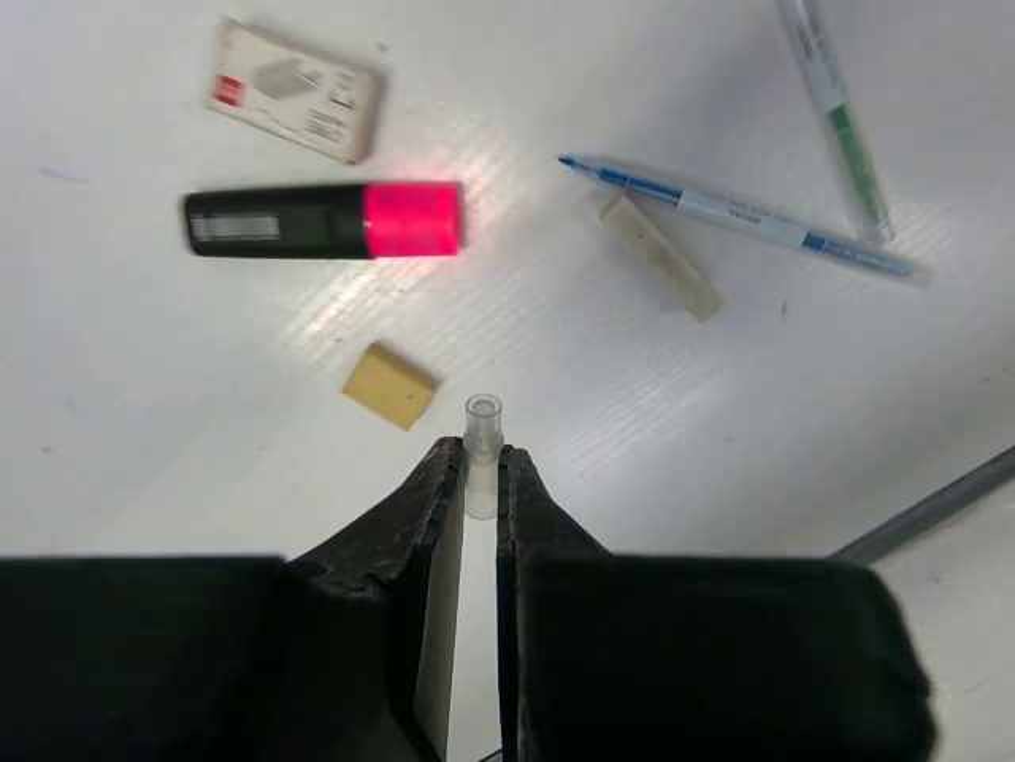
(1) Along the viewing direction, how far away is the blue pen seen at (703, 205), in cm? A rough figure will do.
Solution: about 22 cm
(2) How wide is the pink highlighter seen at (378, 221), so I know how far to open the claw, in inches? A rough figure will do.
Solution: about 1 in
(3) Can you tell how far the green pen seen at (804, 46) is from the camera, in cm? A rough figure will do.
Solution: about 21 cm
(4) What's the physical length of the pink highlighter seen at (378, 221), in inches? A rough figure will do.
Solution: about 4 in
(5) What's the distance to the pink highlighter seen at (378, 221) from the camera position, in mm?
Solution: about 224 mm
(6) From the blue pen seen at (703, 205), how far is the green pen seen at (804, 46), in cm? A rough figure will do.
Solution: about 6 cm
